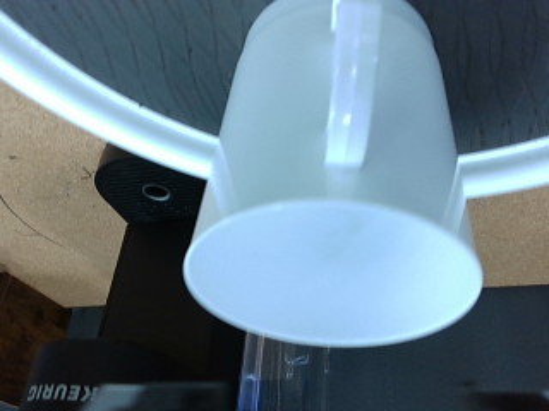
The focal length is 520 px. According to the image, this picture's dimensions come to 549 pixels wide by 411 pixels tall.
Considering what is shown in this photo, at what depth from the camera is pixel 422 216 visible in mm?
105

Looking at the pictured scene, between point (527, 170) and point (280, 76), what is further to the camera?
point (527, 170)

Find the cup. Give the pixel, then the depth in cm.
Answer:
(335,189), 10.4 cm

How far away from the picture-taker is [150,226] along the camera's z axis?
566 millimetres

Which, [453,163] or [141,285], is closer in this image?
[453,163]

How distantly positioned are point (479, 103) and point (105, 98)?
0.136 m

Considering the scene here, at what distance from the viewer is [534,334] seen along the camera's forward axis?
671mm

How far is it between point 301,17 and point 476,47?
0.197ft

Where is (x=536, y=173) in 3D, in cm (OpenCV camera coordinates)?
(9.5, -1.2, 19.9)

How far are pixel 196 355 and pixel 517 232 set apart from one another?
37.4 centimetres

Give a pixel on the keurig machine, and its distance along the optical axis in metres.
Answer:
[146,274], 0.534 metres

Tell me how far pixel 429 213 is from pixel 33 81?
0.146 meters

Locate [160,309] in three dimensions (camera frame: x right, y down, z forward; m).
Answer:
(-0.119, 0.101, 0.509)

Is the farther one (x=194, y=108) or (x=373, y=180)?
(x=194, y=108)

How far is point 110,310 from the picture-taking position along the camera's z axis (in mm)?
522

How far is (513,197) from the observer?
53.7cm

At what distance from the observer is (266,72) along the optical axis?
0.138 meters

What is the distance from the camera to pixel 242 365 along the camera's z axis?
54.6 cm

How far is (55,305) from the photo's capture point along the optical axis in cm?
87.9
